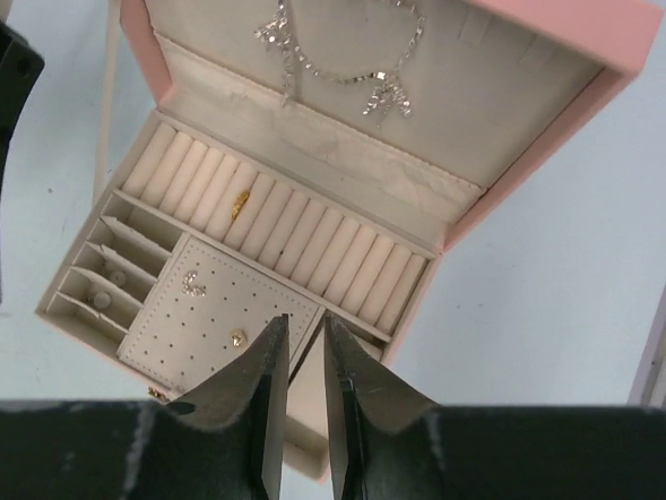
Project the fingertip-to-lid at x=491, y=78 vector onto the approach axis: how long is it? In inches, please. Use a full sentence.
The lid at x=491, y=78 lies ahead of the gripper tips, along the gripper axis, by 3.5 in.
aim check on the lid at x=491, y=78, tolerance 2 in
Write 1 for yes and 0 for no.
0
